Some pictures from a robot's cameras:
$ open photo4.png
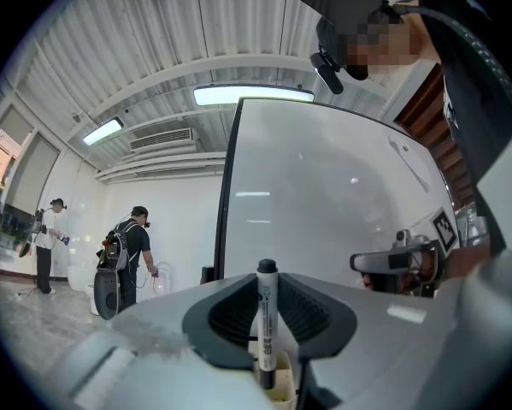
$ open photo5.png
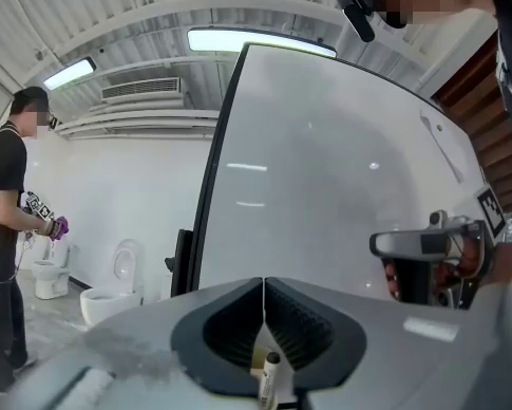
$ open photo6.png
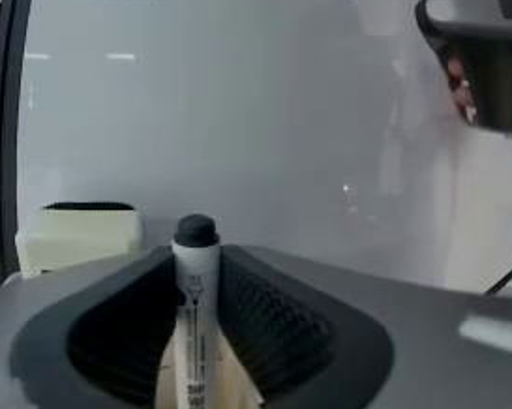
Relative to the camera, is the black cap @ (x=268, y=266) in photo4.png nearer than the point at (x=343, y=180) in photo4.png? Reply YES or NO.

YES.

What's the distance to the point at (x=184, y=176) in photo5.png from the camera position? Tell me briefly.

Estimated at 1.64 m.

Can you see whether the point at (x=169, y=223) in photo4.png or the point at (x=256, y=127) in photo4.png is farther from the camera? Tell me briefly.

The point at (x=169, y=223) in photo4.png sits farther back.

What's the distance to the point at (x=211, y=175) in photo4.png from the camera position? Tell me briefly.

Maybe 1.83 m.

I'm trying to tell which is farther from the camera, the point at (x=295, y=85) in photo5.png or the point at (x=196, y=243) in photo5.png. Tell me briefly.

The point at (x=295, y=85) in photo5.png is the farther one.

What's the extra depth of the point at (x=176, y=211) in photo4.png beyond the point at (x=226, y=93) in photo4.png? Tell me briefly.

The point at (x=176, y=211) in photo4.png is farther by 0.69 m.

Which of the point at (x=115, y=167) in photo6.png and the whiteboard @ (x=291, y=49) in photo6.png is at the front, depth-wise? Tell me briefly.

The point at (x=115, y=167) in photo6.png is closer to the camera.

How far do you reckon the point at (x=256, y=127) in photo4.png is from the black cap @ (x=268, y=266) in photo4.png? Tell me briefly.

Best guess: 0.36 m.

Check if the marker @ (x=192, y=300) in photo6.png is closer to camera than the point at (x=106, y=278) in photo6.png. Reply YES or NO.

NO.

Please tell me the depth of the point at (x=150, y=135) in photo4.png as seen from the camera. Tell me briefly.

It's roughly 1.49 m from the lens.

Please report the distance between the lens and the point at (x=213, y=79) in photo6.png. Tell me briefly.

Roughly 0.16 m from the viewpoint.

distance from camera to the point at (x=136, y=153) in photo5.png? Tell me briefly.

Looks like 1.65 m.

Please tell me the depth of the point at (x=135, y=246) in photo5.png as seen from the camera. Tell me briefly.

Maybe 1.47 m.

